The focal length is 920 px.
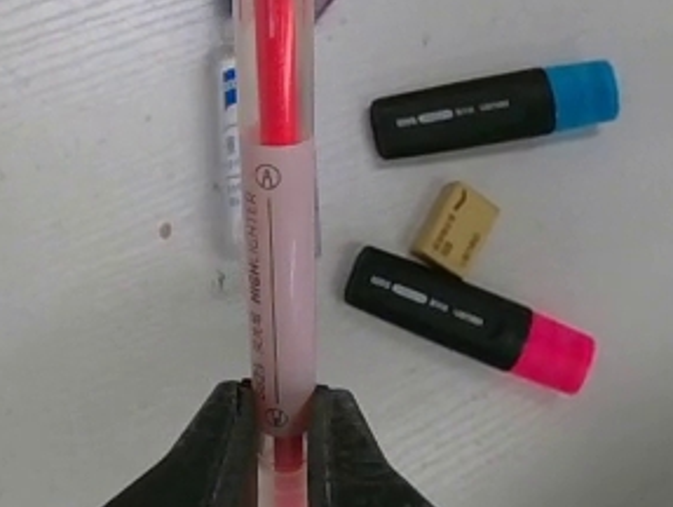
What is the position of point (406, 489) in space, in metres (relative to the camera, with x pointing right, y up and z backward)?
(0.008, -0.025, -0.098)

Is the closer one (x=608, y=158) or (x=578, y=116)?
(x=578, y=116)

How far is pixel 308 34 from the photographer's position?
0.121 m

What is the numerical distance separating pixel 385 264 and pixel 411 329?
1.10 inches

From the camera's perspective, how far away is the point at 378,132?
350 mm

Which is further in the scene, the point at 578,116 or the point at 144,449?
the point at 578,116

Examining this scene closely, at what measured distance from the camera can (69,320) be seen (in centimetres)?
31.7

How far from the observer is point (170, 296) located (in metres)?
0.329

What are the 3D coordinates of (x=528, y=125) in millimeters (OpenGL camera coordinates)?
(75, 50, -362)

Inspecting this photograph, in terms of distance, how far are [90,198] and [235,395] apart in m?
0.205

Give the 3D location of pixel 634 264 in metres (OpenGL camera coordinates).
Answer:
(0.128, -0.005, -0.396)

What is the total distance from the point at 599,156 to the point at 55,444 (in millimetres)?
248

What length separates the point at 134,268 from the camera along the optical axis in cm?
32.5

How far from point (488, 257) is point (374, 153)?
0.207ft

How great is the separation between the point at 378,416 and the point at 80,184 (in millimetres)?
140

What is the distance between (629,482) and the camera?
0.389 m

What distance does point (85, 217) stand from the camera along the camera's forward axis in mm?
321

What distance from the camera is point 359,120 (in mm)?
357

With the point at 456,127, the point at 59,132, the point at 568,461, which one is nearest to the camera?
the point at 59,132

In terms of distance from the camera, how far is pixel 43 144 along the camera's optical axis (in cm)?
31.8

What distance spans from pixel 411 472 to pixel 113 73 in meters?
0.186

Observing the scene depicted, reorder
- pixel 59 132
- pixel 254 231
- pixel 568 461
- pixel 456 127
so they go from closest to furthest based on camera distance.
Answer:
pixel 254 231 → pixel 59 132 → pixel 456 127 → pixel 568 461

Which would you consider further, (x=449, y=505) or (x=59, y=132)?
(x=449, y=505)
